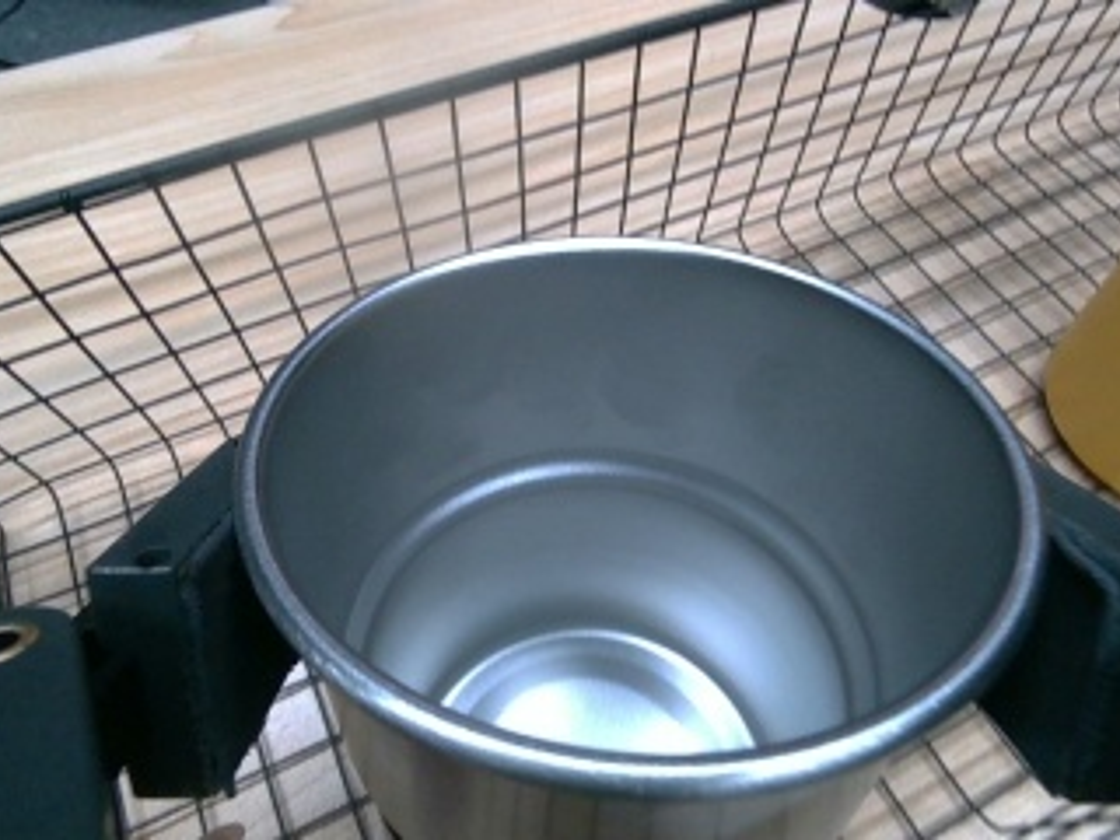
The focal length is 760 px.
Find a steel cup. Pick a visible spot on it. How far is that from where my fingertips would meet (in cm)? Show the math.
Where the fingertips would meet: pixel (593, 471), depth ≈ 11.4 cm
Steel cup: pixel (638, 540), depth ≈ 12.5 cm
Forward = object depth − fingertip depth = 12.5 − 11.4 = 1.1 cm
Right of the fingertips ≈ 0.8 cm
Down from the fingertips ≈ 1.2 cm
Straight-line distance = √(forward² + right² + down²) = √(1.1² + 0.8² + 1.2²) = 1.8 cm
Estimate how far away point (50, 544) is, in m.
0.167
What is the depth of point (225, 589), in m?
0.070
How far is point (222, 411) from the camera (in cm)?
18.4
